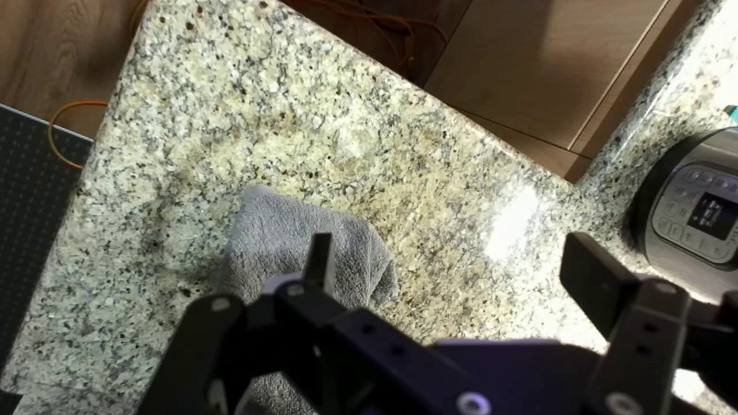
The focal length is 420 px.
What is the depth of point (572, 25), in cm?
80.4
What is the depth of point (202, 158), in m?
0.421
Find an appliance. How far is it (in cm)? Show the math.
Position in the image: (685, 202)
Endpoints: (684, 139), (684, 282)
Span in pixels = 282 - 139 = 143 px
Real span ~ 19.5 cm
Distance from the camera = focal length * real span / span in pixels = 420 * 19.5 / 143 = 57.3 cm
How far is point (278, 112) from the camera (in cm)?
42.7
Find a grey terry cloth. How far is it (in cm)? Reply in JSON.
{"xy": [278, 222], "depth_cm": 44.6}
